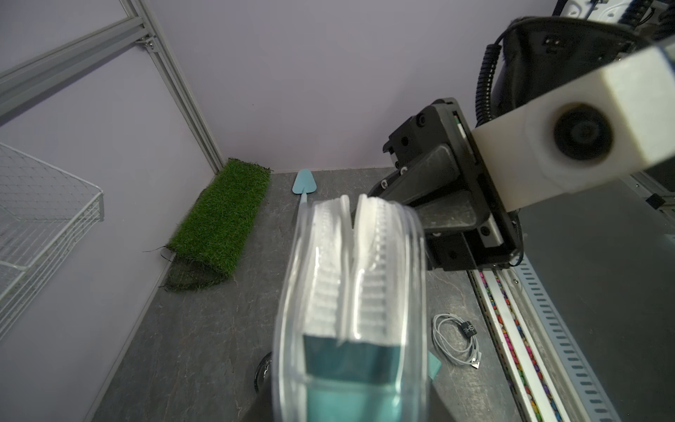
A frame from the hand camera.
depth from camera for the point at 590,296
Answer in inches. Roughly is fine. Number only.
19
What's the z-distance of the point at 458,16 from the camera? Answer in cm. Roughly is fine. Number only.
55
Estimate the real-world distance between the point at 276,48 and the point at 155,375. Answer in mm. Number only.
706
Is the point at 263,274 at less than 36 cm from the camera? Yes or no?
No.
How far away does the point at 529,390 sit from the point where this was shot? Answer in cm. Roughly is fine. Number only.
39
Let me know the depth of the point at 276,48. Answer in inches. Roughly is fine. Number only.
23
